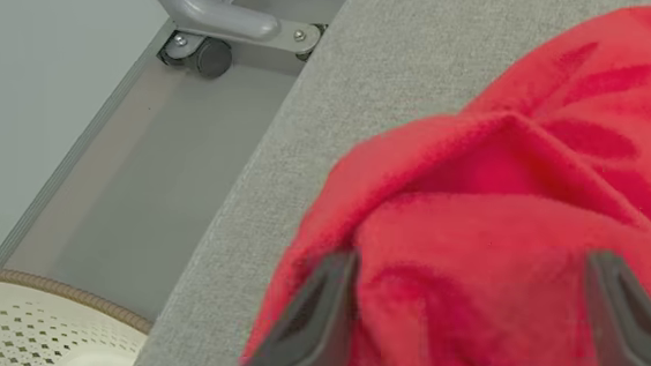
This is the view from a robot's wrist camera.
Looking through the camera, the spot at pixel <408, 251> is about 10.5 centimeters away.
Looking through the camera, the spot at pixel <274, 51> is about 79.1 centimeters away.
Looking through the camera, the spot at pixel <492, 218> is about 10.8 centimeters away.
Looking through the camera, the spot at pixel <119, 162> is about 82.6 centimeters away.
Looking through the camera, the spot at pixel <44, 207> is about 72.8 centimeters away.
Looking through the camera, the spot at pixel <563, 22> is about 24.3 centimeters away.
